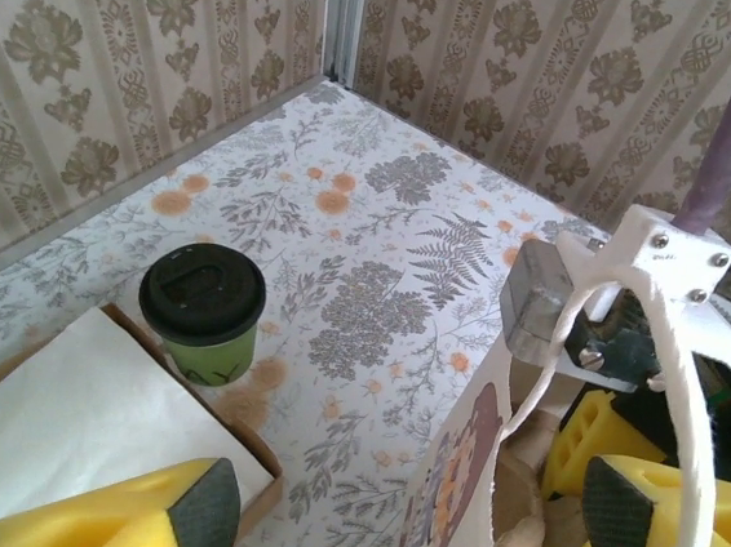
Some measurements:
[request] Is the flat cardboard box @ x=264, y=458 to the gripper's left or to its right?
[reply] Left, no doubt.
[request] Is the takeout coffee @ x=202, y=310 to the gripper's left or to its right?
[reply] Left, no doubt.
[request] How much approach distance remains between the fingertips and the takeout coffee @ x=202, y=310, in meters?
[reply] Something like 0.239 m.
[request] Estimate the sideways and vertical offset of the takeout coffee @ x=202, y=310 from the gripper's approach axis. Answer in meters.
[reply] Move the gripper 0.141 m left and 0.089 m down.
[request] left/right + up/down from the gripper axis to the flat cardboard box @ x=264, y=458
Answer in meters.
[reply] It's 0.102 m left and 0.194 m down.
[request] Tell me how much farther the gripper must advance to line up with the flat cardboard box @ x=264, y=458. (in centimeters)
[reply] Roughly 20.7 cm ahead of the tips.
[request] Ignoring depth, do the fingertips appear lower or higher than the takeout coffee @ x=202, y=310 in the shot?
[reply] The fingertips are lower in the shot.
